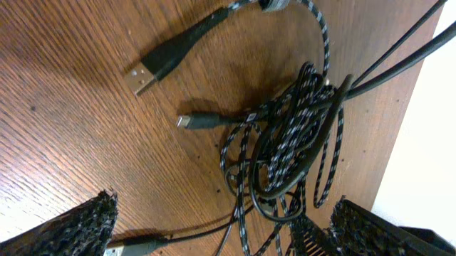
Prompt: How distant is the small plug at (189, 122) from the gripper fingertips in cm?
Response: About 8.0 cm

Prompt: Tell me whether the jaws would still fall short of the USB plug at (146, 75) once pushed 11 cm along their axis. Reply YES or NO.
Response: NO

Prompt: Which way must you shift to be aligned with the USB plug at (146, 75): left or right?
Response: Left

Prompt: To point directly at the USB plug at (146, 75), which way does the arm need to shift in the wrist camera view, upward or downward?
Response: Up

